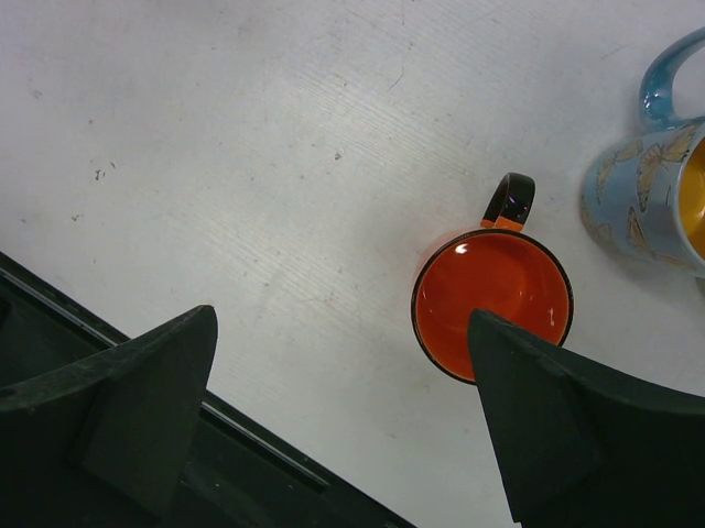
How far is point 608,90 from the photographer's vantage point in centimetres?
29.1

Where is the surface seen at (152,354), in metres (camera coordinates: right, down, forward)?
(-0.045, 0.021, 0.099)

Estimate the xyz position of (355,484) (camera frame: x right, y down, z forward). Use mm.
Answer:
(4, 183, 355)

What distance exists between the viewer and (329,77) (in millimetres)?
316

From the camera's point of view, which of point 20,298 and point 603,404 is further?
point 20,298

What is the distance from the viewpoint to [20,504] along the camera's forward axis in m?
0.063

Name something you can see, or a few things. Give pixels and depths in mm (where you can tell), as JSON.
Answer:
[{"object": "orange mug", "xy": [492, 304]}, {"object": "blue butterfly mug", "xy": [646, 209], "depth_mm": 215}]

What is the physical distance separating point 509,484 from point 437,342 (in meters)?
0.167

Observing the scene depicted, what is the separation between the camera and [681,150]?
19.4cm

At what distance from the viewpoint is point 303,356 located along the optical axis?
0.346 metres

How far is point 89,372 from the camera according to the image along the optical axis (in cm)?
8.7

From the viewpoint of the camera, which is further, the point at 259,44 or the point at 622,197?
the point at 259,44

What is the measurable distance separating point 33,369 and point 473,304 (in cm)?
38.2

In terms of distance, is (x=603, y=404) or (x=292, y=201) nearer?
(x=603, y=404)

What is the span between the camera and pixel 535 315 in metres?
0.277

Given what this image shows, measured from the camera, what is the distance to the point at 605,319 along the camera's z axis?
1.018 feet

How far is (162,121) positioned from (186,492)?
12.35 inches

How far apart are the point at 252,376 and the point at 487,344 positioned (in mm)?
266
